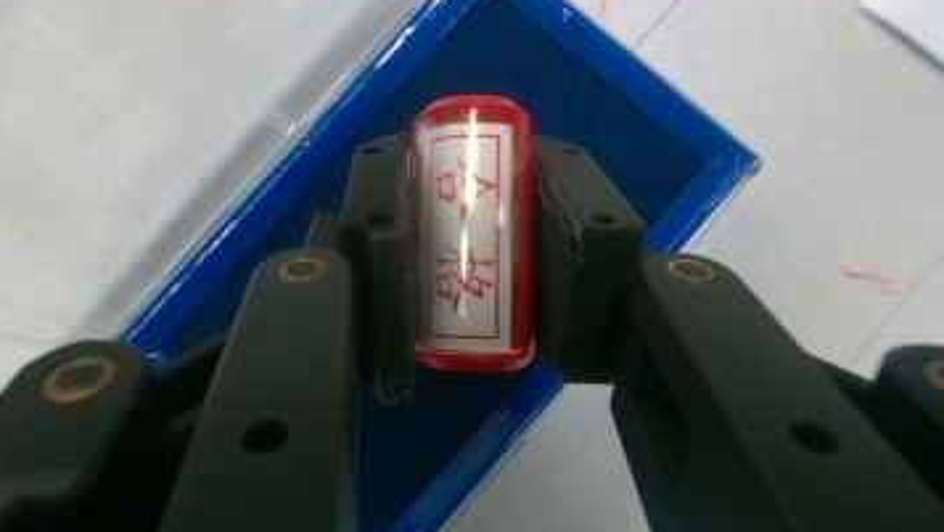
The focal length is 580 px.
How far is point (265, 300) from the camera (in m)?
0.07
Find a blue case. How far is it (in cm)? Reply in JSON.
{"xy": [498, 38], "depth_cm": 13.7}
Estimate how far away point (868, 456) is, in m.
0.05
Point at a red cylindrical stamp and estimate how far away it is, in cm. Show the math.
Pixel: (469, 144)
Edge pixels: (470, 96), (470, 369)
Size in pixels = 369 - 96 = 273 px
True size ~ 4.8 cm
Depth = focal length * true size / size in pixels = 580 * 4.8 / 273 = 10.2 cm
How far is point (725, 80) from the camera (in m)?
0.15
